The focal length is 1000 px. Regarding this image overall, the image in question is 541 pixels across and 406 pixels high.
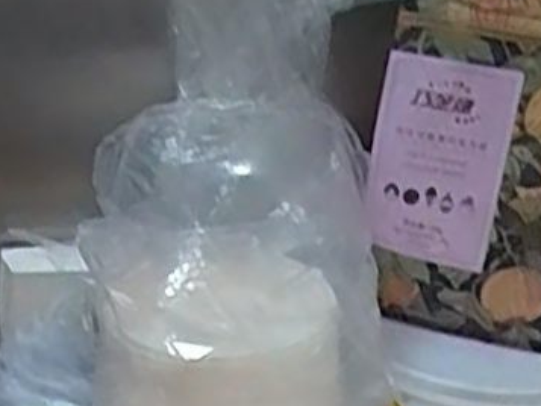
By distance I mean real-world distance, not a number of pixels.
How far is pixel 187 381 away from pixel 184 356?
0.50 inches

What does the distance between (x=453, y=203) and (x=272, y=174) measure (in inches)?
5.84

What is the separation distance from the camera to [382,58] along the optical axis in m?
0.813

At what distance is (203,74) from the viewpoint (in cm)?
82.7

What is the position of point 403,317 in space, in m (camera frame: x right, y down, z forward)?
(0.109, 0.094, 0.818)

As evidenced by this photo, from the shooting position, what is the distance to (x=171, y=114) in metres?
0.701

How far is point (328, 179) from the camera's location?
0.697m

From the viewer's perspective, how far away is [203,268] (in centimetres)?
53.7

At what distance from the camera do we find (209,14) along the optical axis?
2.576 ft

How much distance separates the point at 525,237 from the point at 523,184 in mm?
40

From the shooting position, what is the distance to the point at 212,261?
54.0 centimetres

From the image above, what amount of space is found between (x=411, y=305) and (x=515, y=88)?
0.626 feet

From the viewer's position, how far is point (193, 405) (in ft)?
1.723

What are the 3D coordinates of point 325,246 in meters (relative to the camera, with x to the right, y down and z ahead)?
(0.037, 0.030, 0.686)

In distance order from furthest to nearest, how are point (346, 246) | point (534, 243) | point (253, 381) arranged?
point (534, 243)
point (346, 246)
point (253, 381)

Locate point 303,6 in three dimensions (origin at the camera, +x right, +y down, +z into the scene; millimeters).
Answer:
(26, -155, 789)

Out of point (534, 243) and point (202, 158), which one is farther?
point (534, 243)

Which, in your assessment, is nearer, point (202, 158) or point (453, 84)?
point (202, 158)

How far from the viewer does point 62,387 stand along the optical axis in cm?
71.6

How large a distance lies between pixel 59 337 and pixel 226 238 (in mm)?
266

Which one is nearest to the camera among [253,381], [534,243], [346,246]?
[253,381]

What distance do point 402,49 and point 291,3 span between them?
0.095 metres

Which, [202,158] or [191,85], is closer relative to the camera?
[202,158]
